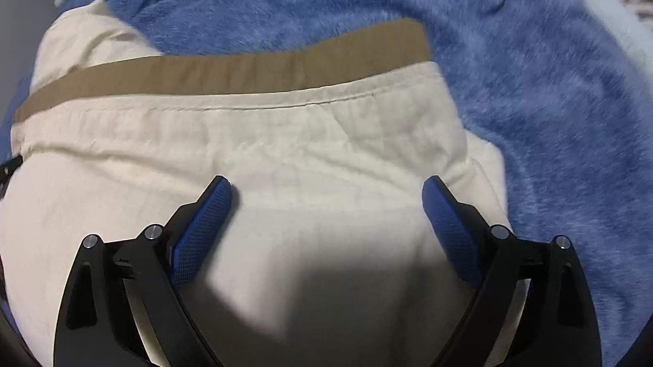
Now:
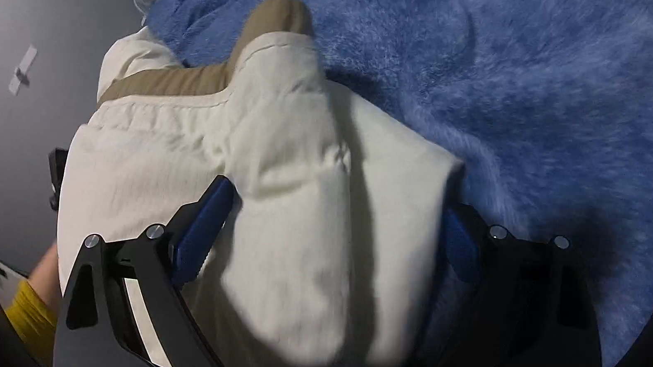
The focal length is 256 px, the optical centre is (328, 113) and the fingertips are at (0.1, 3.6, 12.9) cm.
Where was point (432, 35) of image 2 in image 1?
[462, 71]
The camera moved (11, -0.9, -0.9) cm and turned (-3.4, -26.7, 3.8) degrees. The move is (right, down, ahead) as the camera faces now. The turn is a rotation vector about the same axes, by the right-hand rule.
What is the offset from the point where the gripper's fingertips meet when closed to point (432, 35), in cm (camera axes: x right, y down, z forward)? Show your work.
Match in image 1: (462, 71)
Lens distortion: significant, but it mostly cancels in the depth
Corrected for the turn = (462, 71) rotated by (3.4, 26.7, -3.8) degrees = (683, 10)
Disparity in x = 683 - 432 = 251 px
Pixels from centre = 683 - 328 = 355 px
Depth = (focal length · move right - pixels from centre · move ahead) / disparity = (256 · 11 - 355 · (-0.9)) / 251 = (2816 - (-319.5)) / 251 = 3135.5 / 251 = 12.5 cm
Right of the camera ≈ 5.6 cm
Down from the camera ≈ -4.2 cm
From the fingertips = (right, down, depth) - fingertips = (5.6, -4.2, 12.5) - (0.1, 3.6, 12.9) = (5.5, -7.8, -0.4) cm
Would the fingertips close on that exact spot? no
